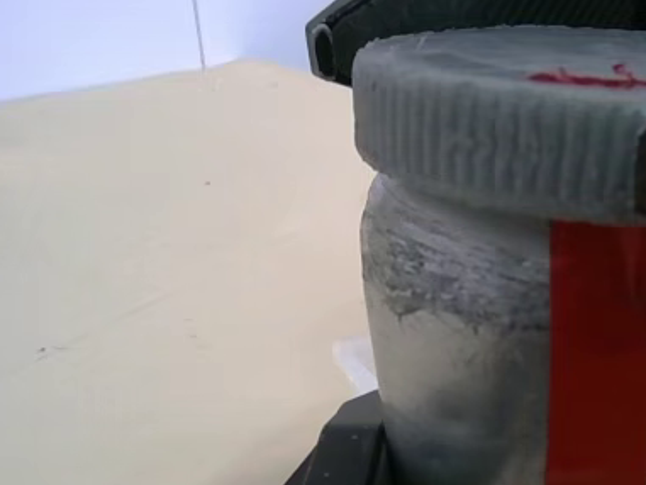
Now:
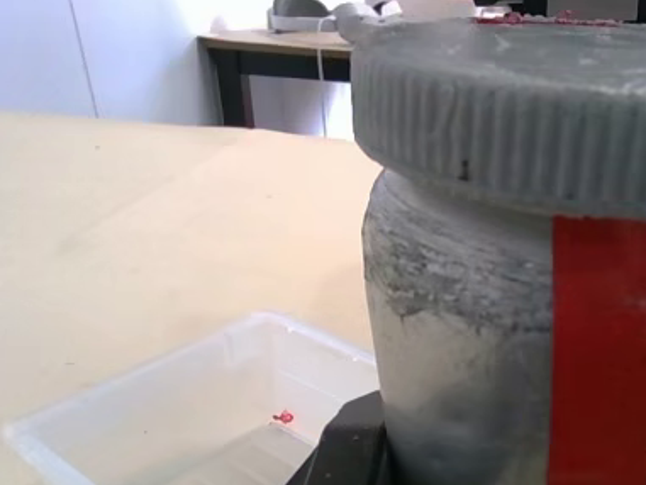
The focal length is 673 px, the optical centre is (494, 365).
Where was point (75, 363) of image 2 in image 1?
hidden
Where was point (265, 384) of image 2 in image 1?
hidden
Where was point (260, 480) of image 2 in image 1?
hidden
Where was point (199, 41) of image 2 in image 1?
hidden
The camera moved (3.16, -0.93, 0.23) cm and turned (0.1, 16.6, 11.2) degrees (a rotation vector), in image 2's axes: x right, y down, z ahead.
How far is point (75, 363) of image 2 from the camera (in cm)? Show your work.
In image 1: hidden, so can't triangulate
Depth ≈ 28.9 cm
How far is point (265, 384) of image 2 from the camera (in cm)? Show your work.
In image 1: hidden, so can't triangulate
Depth ≈ 28.3 cm
